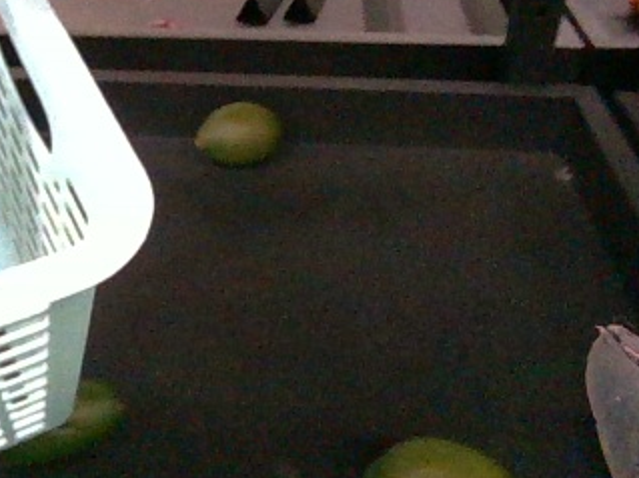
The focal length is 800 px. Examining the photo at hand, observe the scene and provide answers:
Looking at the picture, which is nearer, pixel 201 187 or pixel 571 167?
pixel 201 187

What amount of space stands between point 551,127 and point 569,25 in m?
0.141

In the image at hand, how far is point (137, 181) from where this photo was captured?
285 mm

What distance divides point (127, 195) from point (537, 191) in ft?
2.152

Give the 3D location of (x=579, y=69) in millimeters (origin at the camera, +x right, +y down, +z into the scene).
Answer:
(282, -188, 911)

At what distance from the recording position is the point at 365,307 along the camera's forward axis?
69.1 cm

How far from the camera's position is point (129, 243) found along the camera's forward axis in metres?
0.267

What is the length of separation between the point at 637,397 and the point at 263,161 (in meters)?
0.700

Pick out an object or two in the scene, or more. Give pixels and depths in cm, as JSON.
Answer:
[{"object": "basket", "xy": [57, 185], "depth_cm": 33.9}]

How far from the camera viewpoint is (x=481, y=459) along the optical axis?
51.5 cm

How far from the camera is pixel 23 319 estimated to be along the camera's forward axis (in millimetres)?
251

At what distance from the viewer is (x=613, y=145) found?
82.7cm

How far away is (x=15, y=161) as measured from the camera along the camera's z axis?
1.327 feet

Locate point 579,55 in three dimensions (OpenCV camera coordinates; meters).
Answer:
(0.280, -0.202, 0.902)

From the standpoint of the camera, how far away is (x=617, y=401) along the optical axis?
0.336 feet

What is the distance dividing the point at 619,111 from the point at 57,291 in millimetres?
762

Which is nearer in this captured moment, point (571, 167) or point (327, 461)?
point (327, 461)
